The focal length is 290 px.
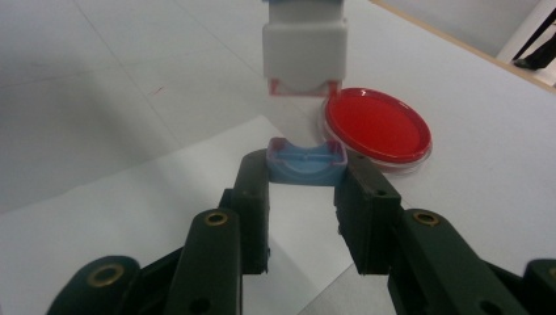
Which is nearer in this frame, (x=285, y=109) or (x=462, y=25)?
(x=285, y=109)

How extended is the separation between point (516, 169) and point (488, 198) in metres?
0.05

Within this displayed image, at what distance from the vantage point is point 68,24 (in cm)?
23.4

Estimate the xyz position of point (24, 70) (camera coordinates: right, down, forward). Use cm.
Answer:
(-16.8, -5.8, 18.8)

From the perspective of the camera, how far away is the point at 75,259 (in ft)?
0.38

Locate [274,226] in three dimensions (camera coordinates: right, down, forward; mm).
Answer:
(-1, 35, 143)

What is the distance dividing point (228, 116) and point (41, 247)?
0.393 feet

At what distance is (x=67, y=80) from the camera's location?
18.9 cm

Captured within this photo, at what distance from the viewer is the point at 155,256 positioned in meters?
0.12

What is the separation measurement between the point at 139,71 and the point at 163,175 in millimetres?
102

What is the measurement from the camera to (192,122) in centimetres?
18.3

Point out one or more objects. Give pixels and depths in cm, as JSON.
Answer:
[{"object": "light blue cap", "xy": [306, 163], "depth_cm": 8.1}]

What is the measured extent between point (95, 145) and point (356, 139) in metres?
0.15

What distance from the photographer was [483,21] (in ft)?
4.38

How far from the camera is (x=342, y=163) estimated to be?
0.08 metres

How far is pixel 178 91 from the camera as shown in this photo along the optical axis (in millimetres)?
203

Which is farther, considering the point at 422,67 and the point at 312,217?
the point at 422,67

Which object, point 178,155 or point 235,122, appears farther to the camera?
point 235,122
